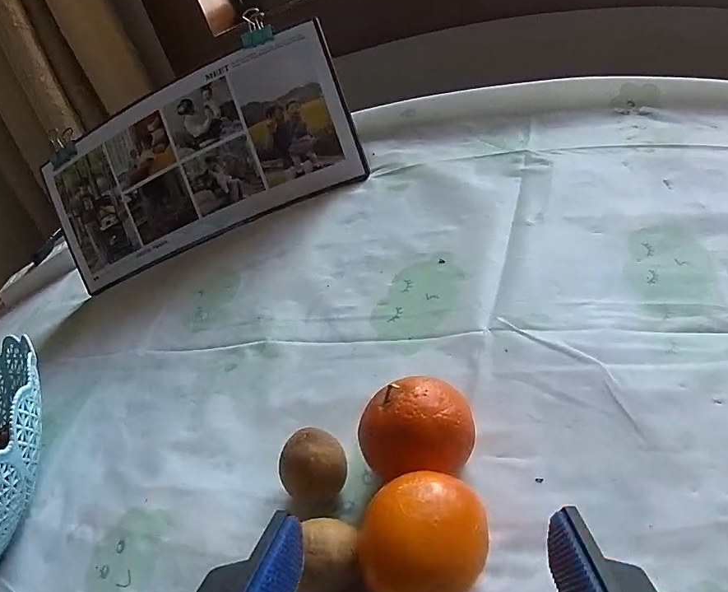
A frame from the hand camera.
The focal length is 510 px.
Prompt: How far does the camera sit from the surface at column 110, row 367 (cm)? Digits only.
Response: 32.0

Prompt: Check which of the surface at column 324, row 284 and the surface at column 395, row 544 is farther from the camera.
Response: surface at column 324, row 284

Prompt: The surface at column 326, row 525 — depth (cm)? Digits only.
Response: 14.2

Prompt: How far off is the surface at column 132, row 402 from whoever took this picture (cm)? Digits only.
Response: 27.5

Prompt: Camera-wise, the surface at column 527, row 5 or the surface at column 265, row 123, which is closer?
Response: surface at column 265, row 123

